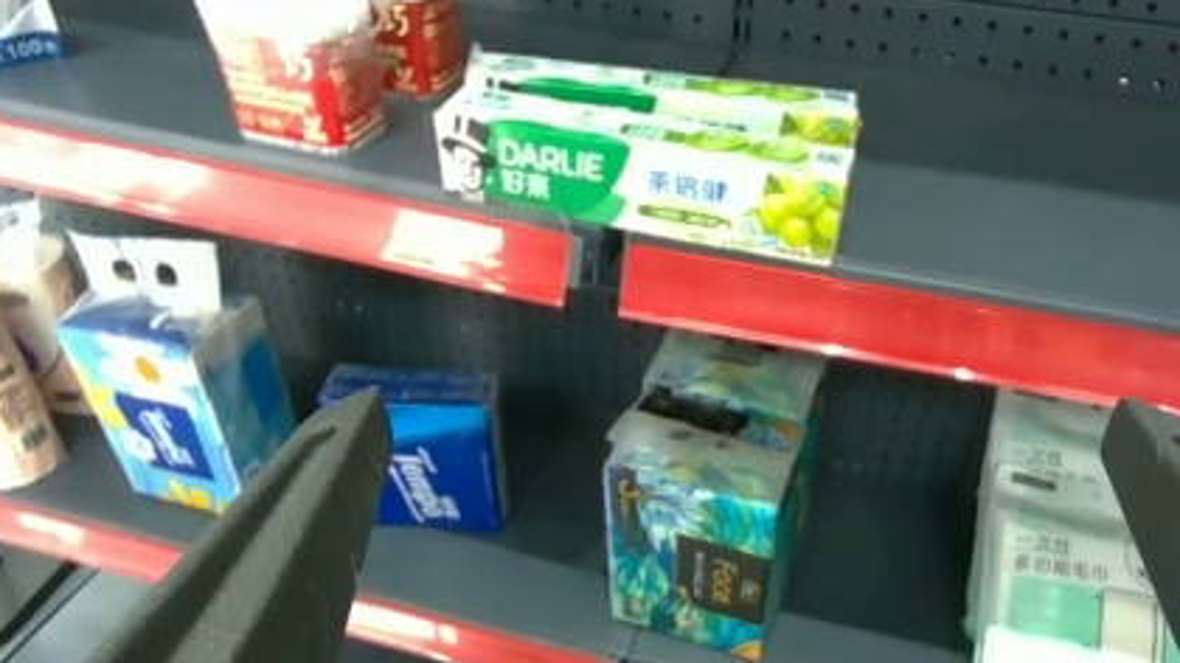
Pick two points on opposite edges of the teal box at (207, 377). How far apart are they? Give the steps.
Physical size ≈ 16.6 cm
Edges: (105, 427), (271, 346)
Apparent size = √((271 - 105)² + (427 - 346)²) = 185 px
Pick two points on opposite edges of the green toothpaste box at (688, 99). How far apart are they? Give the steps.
Physical size ≈ 22.0 cm
Edges: (470, 72), (858, 120)
Apparent size = √((858 - 470)² + (120 - 72)²) = 391 px
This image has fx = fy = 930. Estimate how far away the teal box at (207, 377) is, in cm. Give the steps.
Distance from the camera = focal length · physical size / apparent size = 930 · 16.6 / 185 = 83.4 cm
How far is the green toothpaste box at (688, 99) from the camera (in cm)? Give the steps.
Distance from the camera = focal length · physical size / apparent size = 930 · 22.0 / 391 = 52.3 cm
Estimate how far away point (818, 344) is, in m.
0.49
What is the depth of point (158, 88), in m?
0.60
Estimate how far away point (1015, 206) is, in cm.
53.8
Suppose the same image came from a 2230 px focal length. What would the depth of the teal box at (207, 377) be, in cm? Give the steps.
Distance from the camera = focal length · physical size / apparent size = 2230 · 16.6 / 185 = 200.1 cm
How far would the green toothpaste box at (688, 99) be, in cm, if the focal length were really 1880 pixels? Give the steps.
Distance from the camera = focal length · physical size / apparent size = 1880 · 22.0 / 391 = 105.8 cm
